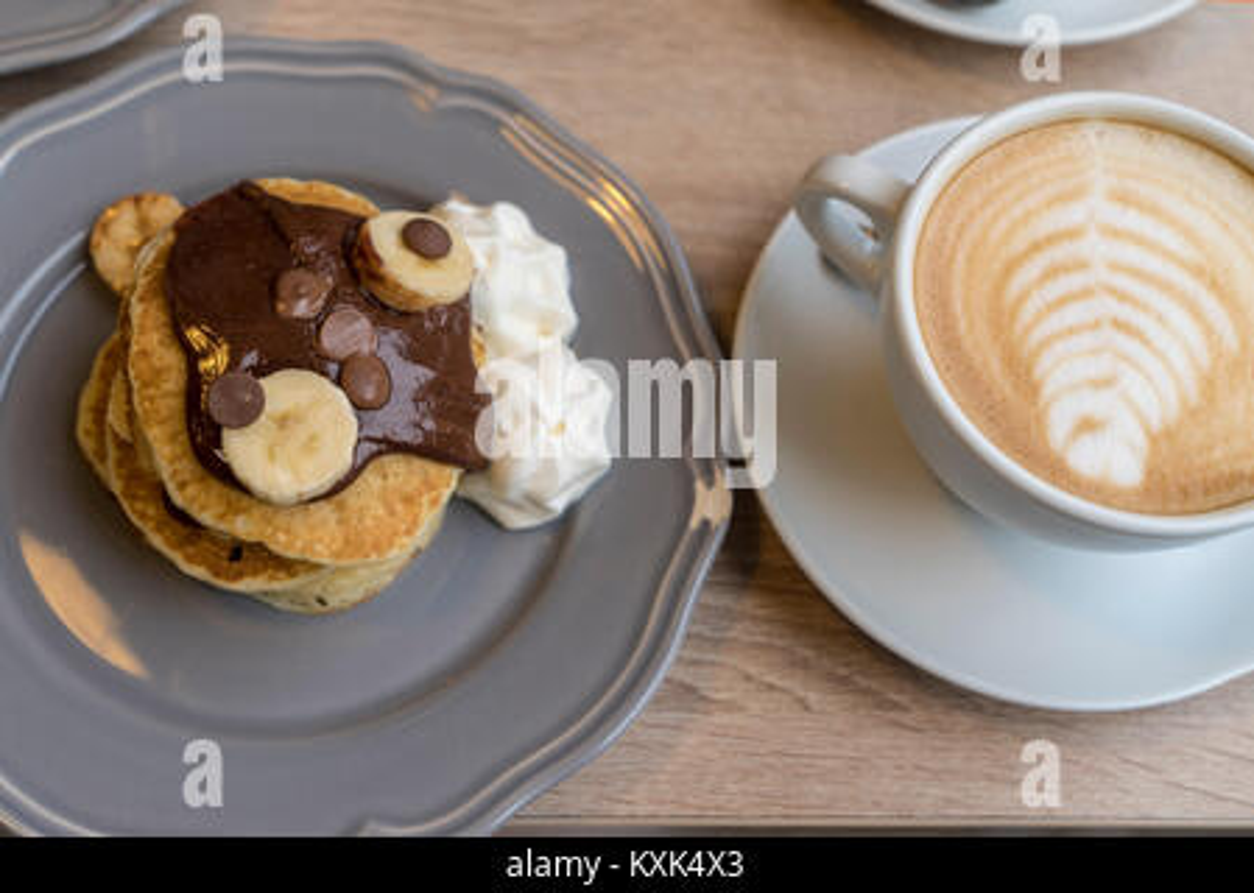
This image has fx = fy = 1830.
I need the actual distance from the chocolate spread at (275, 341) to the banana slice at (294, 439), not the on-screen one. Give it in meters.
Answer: 0.026
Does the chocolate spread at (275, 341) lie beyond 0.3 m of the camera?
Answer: Yes.
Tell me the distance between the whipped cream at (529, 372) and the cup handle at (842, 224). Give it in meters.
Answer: 0.093
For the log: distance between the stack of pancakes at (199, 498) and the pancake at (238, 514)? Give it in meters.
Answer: 0.010
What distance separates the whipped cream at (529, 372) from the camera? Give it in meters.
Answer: 0.496
